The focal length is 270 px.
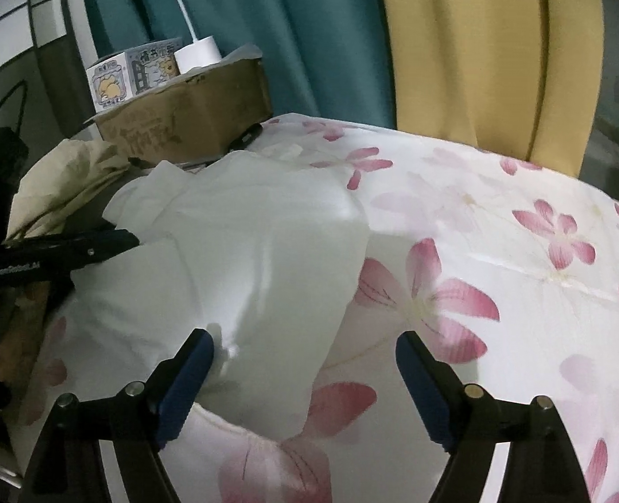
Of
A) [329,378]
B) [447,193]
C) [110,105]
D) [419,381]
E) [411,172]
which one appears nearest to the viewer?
[419,381]

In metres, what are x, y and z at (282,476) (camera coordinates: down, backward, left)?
(0.100, -0.090, 0.012)

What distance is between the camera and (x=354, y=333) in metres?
0.14

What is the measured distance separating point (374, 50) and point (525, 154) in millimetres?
239

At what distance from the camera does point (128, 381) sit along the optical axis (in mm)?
132

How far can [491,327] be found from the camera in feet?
0.41

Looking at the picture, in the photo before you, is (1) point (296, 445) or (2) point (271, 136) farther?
(2) point (271, 136)

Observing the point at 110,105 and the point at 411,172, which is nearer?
the point at 411,172

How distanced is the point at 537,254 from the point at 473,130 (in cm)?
19.9

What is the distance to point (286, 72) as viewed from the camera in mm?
344

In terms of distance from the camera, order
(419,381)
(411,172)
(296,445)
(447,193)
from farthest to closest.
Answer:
(411,172) → (447,193) → (296,445) → (419,381)

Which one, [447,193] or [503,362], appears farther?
[447,193]

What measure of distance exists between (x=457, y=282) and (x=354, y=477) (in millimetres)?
123

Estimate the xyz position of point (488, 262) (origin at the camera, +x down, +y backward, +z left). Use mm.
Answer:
(6, -157, -122)

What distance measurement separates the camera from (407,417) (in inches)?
4.02

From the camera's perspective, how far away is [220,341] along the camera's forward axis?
108 mm

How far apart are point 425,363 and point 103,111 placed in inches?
20.84

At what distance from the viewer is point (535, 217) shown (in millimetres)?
188

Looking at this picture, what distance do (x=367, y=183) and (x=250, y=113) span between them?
10.19 inches

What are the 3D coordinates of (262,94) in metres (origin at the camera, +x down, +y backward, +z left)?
(-0.273, -0.409, 0.079)

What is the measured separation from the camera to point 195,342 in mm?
93

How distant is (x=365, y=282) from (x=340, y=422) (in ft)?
0.28

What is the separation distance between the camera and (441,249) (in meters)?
0.17
